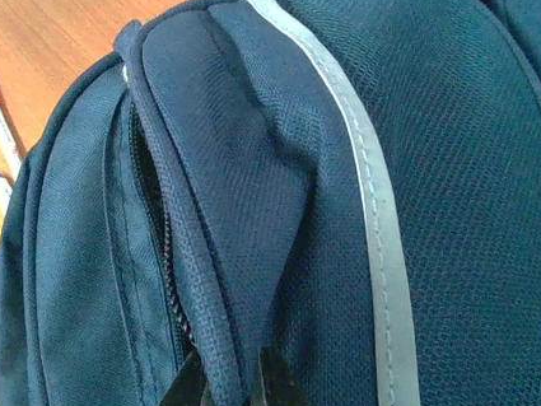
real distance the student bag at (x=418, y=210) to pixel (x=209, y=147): 7 cm
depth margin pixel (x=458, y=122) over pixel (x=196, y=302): 9 cm
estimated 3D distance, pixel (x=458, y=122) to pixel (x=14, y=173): 31 cm
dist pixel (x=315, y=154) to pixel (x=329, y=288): 4 cm
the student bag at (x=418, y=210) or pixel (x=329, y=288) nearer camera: pixel (x=329, y=288)
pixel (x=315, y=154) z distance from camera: 14 cm
